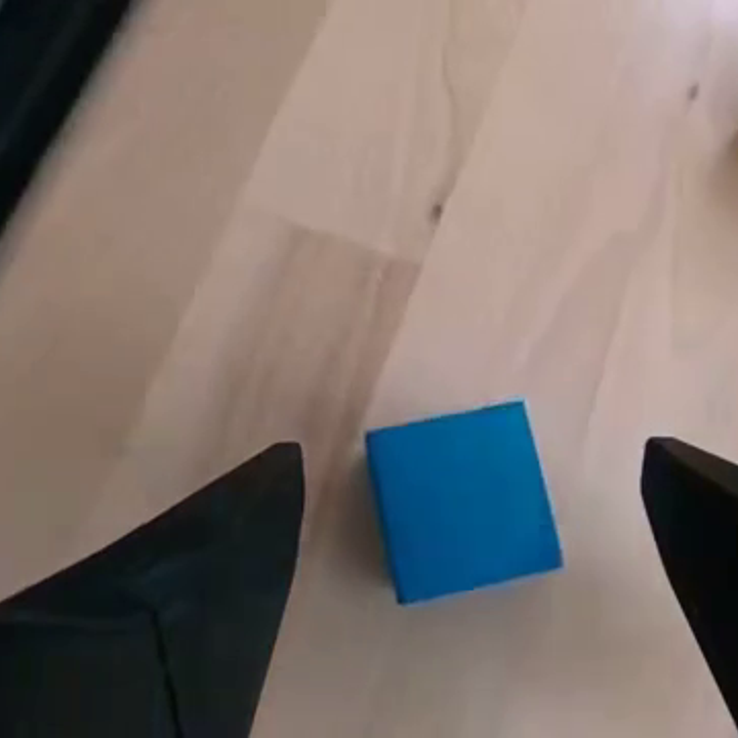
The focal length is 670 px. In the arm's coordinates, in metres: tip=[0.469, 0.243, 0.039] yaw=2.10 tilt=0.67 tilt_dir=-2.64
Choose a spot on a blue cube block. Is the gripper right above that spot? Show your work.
Blue cube block: pixel (460, 503)
Going straight down, the gripper lands at: (470, 485)
Offset right in the image ≈ -0.002 m
Offset up in the image ≈ -0.003 m
Image right, in the arm's axes = (cos(yaw), sin(yaw)) = (cos(2.10), sin(2.10)) = (-0.505, 0.863)
Image up, in the arm's axes = (-sin(yaw), cos(yaw)) = (-0.863, -0.505)
Move = offset right · image right + offset up · image up = -0.002 · (-0.505, 0.863) + (-0.003) · (-0.863, -0.505) = (0.004, 0.000) m
Target = tip + move = (0.469, 0.243) + (0.004, 0.000) = (0.473, 0.243) m
Distance to move = √(0.004² + 0.000²) = 0.004 m
Lined up (within 0.02 m)? 0.004 < 0.02, so yes
